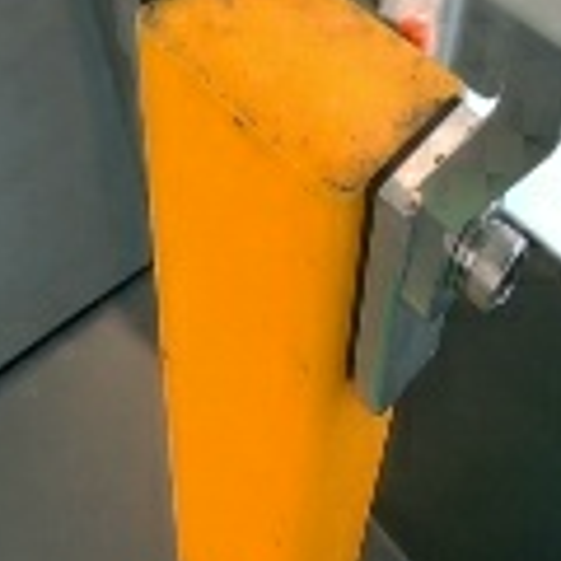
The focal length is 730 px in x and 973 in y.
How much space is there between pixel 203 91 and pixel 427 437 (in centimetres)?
26.9

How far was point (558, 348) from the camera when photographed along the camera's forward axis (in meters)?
0.32

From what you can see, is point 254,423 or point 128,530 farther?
point 128,530

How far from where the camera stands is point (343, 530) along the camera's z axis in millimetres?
199

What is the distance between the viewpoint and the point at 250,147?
128 mm

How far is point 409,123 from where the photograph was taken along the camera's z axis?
0.12 m

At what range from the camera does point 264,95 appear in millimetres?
129

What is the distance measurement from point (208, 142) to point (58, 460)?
1.037ft

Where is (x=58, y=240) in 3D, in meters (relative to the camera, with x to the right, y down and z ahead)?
(-0.143, -0.019, 0.470)

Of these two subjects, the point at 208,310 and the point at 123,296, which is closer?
the point at 208,310

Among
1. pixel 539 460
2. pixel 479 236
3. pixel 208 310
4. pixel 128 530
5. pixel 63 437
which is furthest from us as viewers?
pixel 63 437

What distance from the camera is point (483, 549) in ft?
1.17

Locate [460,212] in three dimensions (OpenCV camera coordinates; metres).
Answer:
(0.027, -0.007, 0.111)

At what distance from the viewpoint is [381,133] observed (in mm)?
124

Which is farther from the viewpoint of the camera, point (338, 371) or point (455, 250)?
point (338, 371)

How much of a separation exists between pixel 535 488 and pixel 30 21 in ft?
1.21

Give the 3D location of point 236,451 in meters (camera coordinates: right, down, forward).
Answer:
(-0.011, 0.032, 0.179)

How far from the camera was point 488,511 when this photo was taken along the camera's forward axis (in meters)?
0.35

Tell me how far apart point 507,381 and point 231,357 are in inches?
8.24

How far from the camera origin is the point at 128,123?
502 mm

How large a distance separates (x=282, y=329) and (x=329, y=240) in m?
0.02

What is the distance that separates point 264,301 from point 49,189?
1.188ft

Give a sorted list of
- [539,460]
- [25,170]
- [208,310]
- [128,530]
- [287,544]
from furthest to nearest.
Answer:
[25,170] > [128,530] > [539,460] > [287,544] > [208,310]
